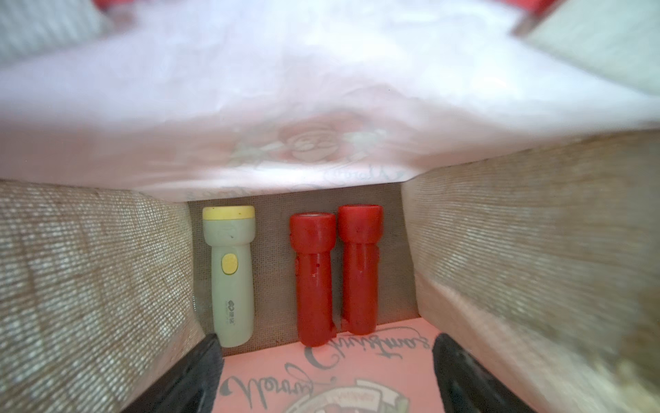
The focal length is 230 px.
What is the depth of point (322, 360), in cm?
21.8
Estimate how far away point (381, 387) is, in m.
0.186
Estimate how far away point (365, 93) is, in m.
0.073
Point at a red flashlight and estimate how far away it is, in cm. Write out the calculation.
Position in the image: (312, 227)
Endpoints: (312, 212), (318, 345)
Span in the image = sqrt((318 - 312)^2 + (345 - 212)^2) = 133 px
True span: about 12.3 cm
Depth = focal length * true span / span in the image = 230 * 12.3 / 133 = 21.3 cm
